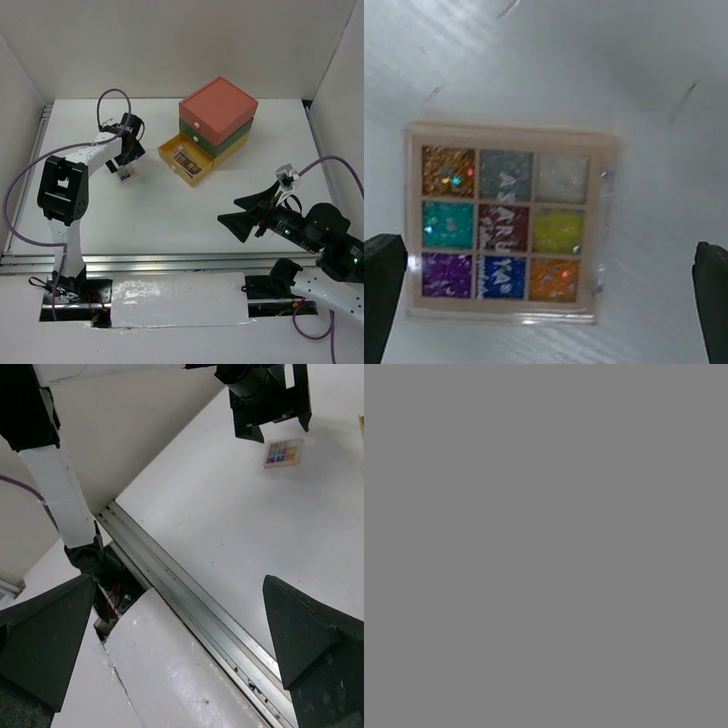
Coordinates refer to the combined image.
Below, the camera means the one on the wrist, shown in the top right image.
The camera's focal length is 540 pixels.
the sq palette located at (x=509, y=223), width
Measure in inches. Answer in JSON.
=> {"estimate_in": 2.8}
